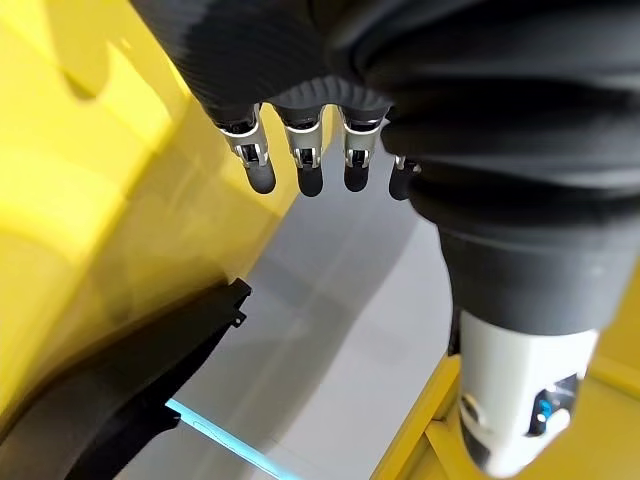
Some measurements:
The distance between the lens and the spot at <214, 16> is 6.7 cm.
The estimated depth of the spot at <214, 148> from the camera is 21.8 cm.
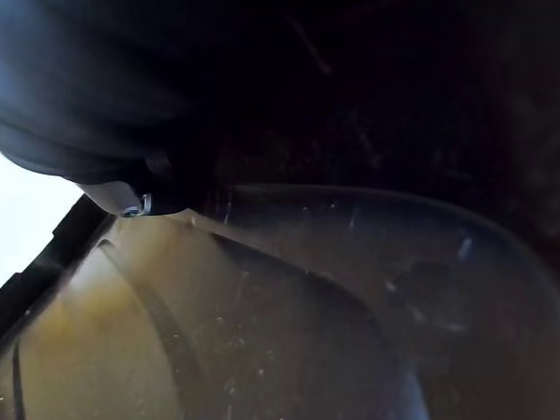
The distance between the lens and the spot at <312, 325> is 8.0 cm.
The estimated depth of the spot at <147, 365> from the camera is 10.1 cm.
